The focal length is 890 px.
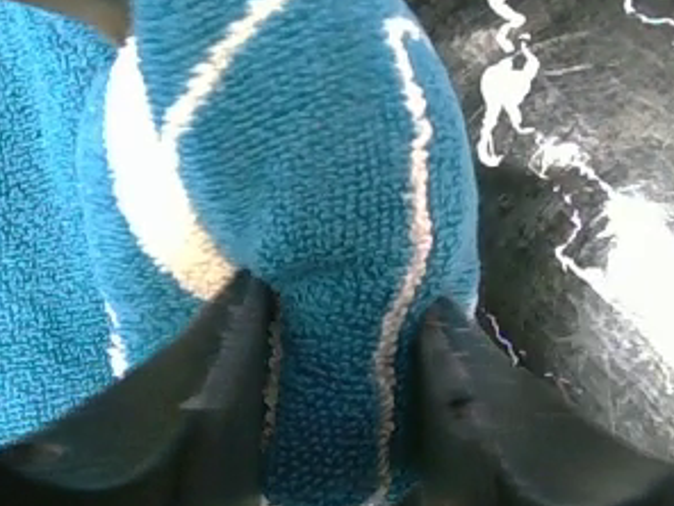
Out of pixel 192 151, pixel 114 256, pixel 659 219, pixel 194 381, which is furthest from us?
pixel 659 219

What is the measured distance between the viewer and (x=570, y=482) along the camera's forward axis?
70 mm

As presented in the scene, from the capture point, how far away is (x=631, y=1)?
0.543 feet

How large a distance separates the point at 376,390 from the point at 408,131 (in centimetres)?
3.7

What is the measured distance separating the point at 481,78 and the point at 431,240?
6.0cm

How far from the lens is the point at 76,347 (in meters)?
0.174

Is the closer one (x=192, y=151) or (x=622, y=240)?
(x=192, y=151)

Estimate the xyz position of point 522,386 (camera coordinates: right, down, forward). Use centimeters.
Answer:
(2.0, 1.5, 9.8)

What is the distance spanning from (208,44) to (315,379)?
4.9 cm

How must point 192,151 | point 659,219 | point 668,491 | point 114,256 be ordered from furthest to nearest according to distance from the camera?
point 659,219
point 114,256
point 192,151
point 668,491

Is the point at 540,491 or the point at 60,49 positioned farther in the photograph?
the point at 60,49

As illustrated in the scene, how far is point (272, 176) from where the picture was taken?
4.78 inches

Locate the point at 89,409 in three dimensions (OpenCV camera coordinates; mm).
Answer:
(-25, 16, 93)

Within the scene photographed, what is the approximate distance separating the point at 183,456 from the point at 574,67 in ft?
0.395

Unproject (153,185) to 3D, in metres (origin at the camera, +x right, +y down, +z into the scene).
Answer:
(-0.028, -0.010, 0.134)

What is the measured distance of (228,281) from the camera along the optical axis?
0.135 meters

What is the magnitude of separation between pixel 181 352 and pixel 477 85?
90 millimetres

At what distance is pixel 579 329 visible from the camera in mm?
170

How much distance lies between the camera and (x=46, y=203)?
0.175m

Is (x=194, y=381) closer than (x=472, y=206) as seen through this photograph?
Yes

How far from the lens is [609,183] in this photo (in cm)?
16.8

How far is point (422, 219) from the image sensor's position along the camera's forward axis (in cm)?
12.3

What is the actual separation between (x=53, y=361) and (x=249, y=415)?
0.083 meters
